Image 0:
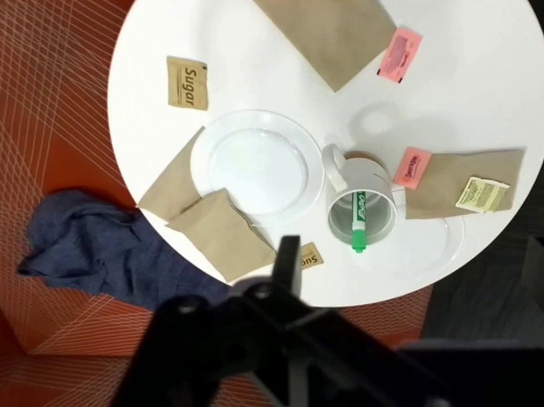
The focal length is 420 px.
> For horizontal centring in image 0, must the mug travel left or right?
left
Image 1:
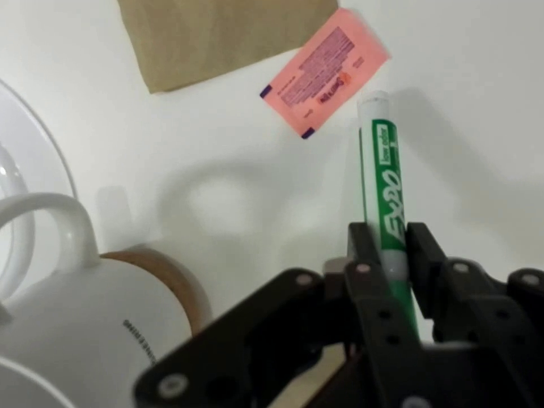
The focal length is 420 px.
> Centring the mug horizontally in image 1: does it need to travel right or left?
right
